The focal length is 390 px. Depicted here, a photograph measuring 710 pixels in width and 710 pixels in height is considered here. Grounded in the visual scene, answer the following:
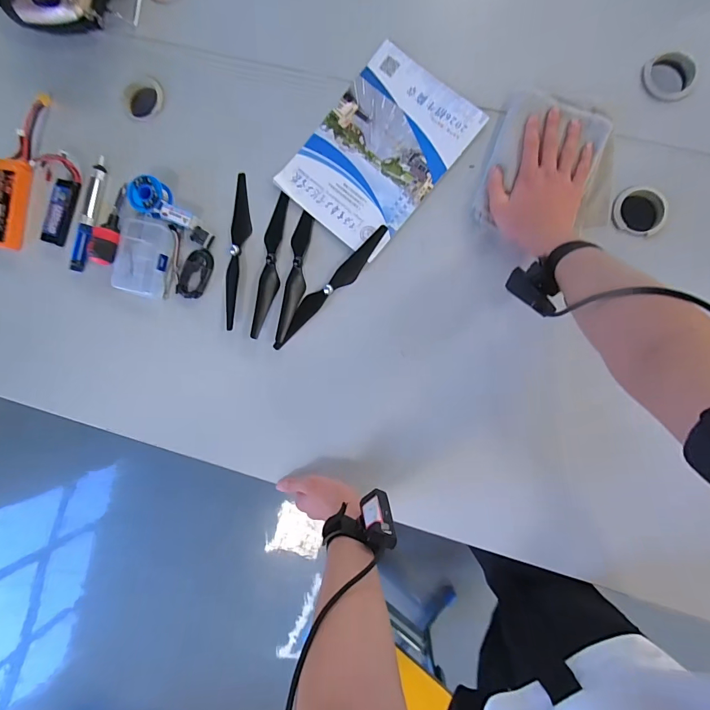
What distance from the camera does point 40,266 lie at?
0.630m

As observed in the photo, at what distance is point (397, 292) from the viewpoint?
0.571 metres

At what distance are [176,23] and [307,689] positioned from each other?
876mm

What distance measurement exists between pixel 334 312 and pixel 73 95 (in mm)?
509

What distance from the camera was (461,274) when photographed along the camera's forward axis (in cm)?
55.2

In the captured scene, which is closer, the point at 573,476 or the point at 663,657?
the point at 663,657

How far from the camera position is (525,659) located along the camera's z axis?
499 mm

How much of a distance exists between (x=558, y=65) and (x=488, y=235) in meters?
0.936

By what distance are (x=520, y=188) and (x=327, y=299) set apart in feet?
0.967

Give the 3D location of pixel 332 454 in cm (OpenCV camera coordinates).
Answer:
(-3.5, 15.1, 59.4)

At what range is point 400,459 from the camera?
1.940ft

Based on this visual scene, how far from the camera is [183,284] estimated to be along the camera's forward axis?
59.0 cm

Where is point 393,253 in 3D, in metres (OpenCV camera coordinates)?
(0.055, -0.144, 0.559)

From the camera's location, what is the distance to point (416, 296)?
0.570m

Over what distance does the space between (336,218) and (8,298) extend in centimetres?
54.9

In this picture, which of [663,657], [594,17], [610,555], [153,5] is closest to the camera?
[663,657]

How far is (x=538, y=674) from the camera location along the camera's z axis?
0.459 metres

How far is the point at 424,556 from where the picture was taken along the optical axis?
1.300m

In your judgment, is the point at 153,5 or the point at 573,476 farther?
the point at 153,5

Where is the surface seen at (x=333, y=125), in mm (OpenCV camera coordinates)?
(-30, -329, 562)

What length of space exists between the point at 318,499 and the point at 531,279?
15.60 inches

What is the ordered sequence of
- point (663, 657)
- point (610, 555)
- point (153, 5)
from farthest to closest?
point (153, 5) → point (610, 555) → point (663, 657)
